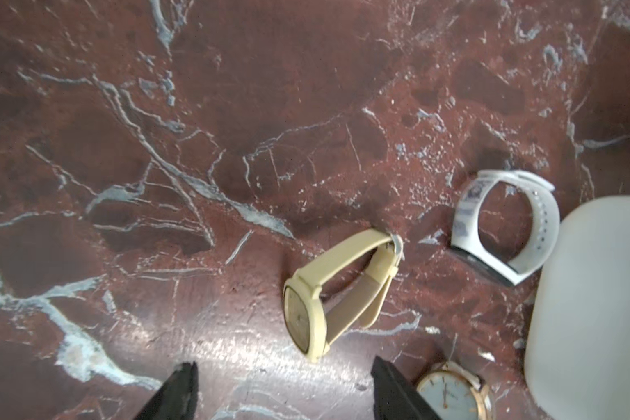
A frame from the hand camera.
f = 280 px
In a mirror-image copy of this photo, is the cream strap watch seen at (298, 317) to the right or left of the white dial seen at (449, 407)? right
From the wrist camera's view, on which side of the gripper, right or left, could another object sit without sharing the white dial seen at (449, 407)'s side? left
